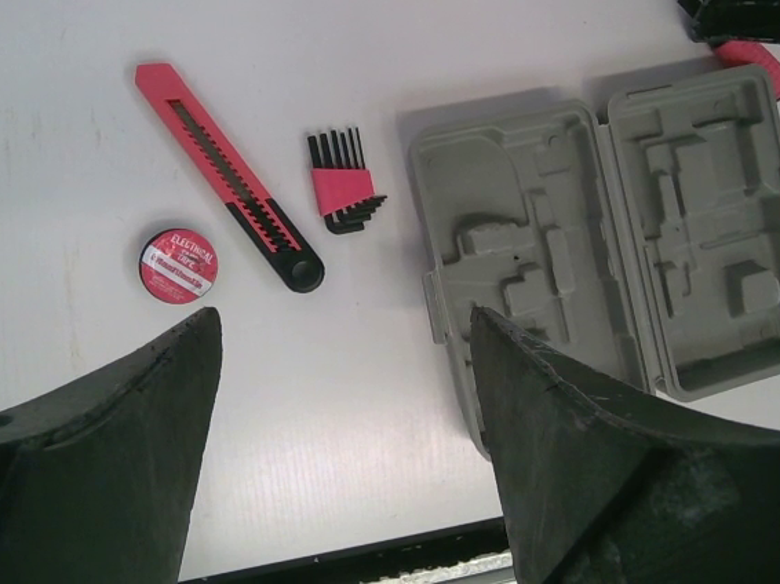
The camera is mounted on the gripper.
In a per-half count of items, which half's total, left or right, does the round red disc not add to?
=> right
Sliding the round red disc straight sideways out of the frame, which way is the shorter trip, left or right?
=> left
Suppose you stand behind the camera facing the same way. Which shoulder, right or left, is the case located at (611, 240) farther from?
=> left
